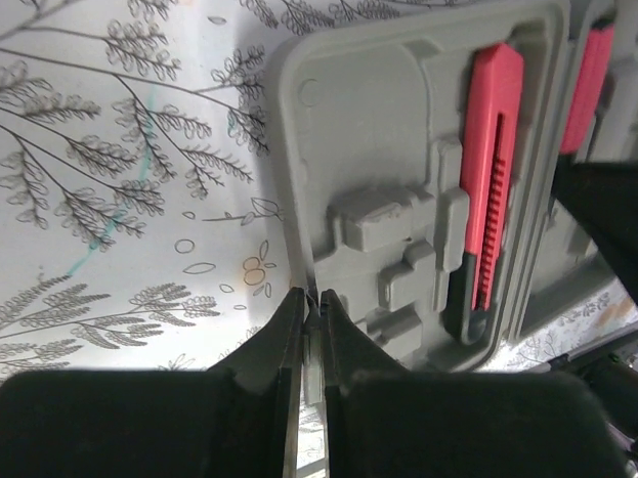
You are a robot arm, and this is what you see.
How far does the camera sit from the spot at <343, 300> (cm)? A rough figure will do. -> Approximately 17 centimetres
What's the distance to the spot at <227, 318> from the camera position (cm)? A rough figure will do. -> Approximately 16 centimetres
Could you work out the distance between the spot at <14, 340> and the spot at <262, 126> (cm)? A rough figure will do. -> Approximately 10 centimetres
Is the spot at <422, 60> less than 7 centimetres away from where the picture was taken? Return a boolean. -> False
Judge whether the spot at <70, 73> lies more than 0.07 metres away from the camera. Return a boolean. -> True
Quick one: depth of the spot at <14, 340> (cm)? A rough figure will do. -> Approximately 12 centimetres
